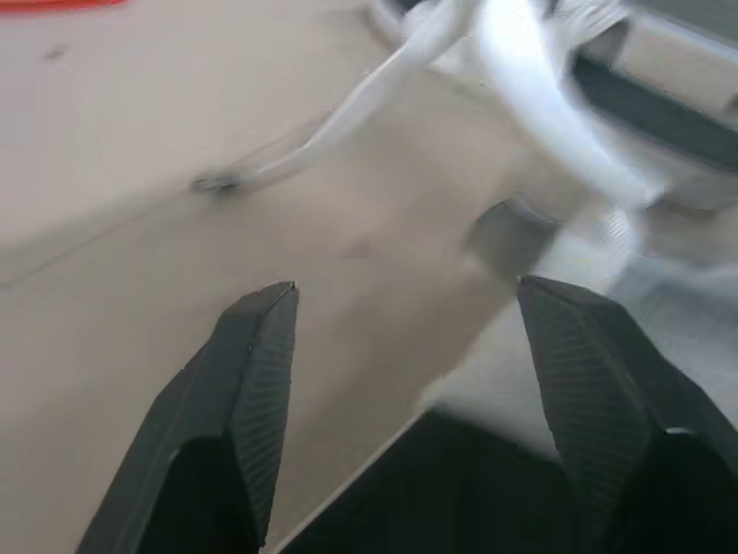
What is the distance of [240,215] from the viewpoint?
172 mm

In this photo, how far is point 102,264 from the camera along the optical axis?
144mm

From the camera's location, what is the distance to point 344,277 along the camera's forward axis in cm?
16.5

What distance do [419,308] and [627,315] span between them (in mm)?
91

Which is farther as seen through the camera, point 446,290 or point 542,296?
point 446,290

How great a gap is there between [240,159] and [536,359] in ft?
0.496

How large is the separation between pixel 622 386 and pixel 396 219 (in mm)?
139

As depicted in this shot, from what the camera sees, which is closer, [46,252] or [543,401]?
[543,401]

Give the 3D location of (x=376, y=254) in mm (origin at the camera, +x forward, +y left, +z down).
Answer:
(178, -2, -8)

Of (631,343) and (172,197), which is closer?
(631,343)

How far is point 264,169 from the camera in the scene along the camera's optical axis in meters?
0.194

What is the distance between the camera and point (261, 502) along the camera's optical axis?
0.068 m

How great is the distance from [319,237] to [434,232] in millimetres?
50

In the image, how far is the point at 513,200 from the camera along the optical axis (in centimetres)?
20.5

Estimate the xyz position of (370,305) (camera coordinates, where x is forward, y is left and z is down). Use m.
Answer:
(0.157, 0.000, 0.011)

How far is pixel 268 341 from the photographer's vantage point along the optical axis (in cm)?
7.6

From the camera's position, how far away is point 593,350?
0.069 metres
